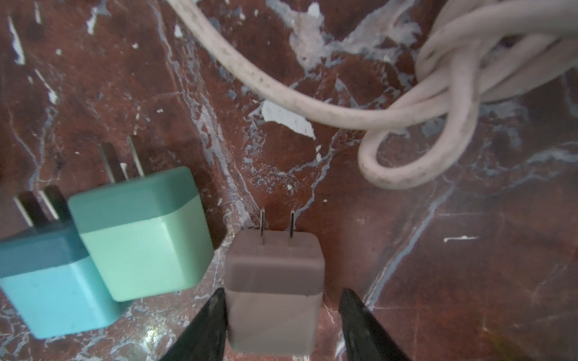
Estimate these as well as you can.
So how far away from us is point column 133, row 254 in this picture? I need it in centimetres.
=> roughly 8.1 centimetres
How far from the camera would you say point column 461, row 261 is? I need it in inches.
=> roughly 4.2 inches
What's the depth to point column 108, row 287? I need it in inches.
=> roughly 3.4 inches
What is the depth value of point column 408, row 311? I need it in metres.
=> roughly 0.114 metres
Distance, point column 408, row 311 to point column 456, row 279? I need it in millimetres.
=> roughly 30 millimetres
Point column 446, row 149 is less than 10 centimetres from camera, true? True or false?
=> true
